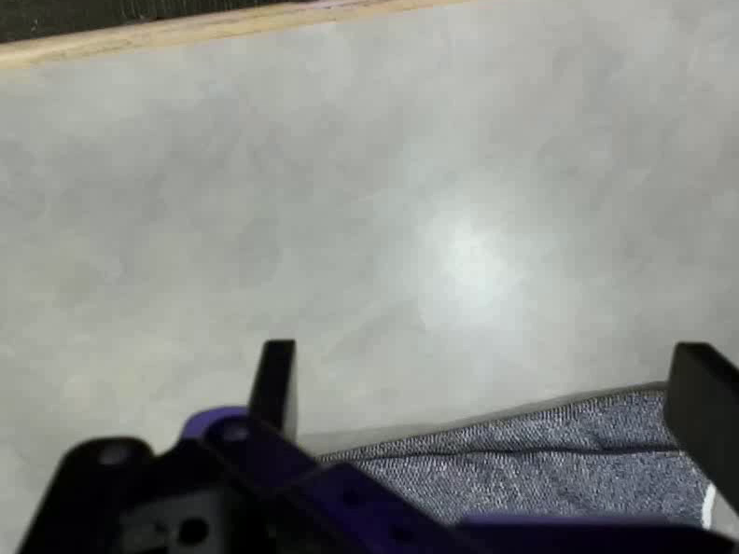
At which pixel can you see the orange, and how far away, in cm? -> Not found
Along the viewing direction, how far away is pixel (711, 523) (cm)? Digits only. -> 58.4
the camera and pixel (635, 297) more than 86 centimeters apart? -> No
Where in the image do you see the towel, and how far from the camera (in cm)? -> (508, 481), 52.1 centimeters
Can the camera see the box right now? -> No
